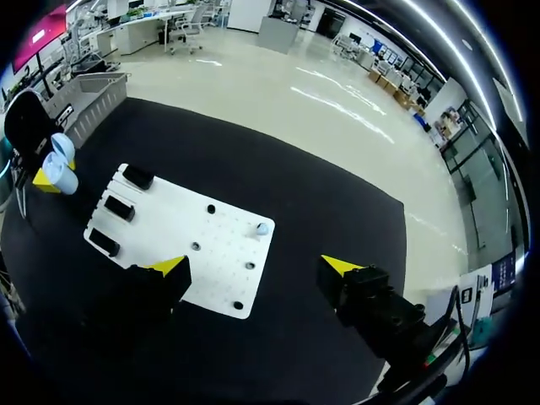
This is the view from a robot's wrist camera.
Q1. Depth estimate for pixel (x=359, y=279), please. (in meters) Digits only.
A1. 0.067

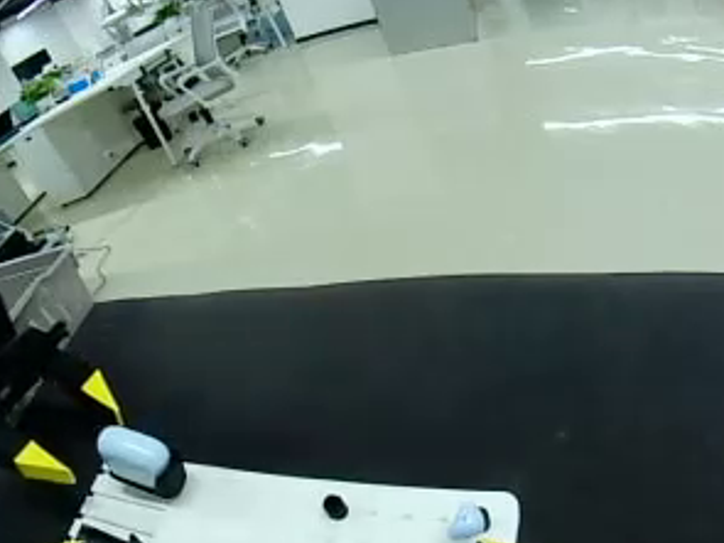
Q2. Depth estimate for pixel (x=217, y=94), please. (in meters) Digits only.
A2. 2.933

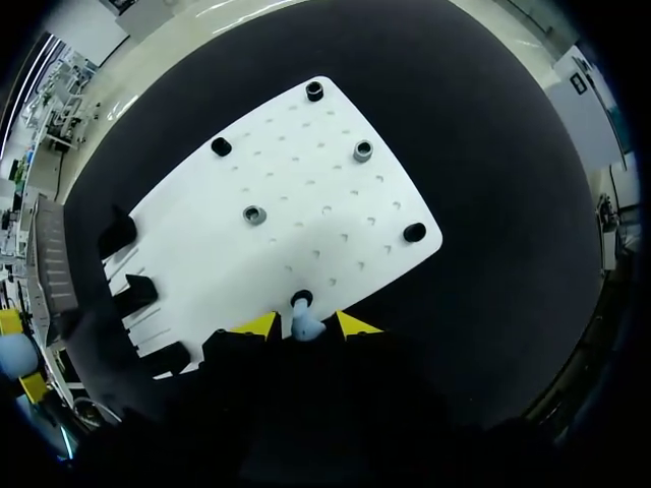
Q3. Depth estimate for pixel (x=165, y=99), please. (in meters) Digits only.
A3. 0.165

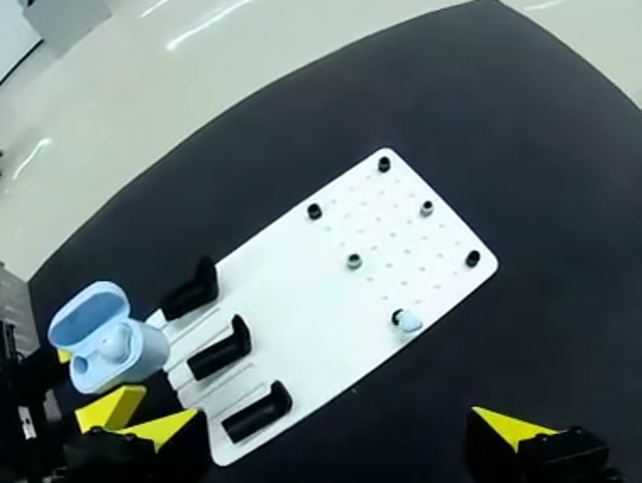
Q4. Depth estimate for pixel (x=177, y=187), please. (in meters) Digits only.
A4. 0.381

